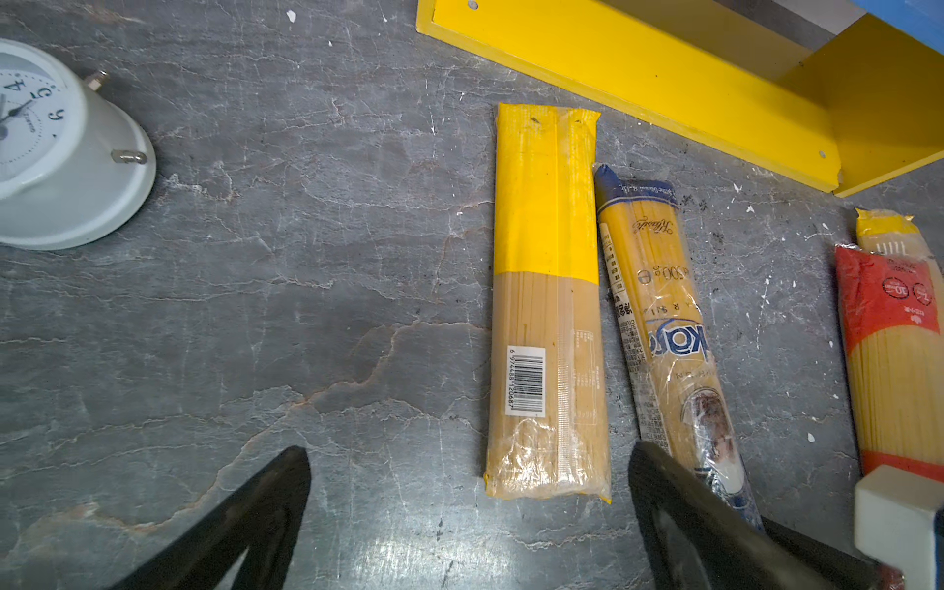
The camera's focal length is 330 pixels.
how far left-right is the small white clock at pixel [93, 189] relative to the hand
No need to be exact.
left by 188 mm
In this picture, how far from the camera is the small white clock at pixel [93, 189]? No need to be exact.
165 mm
up/down in my cam frame to face the small white clock at pixel [93, 189]
up
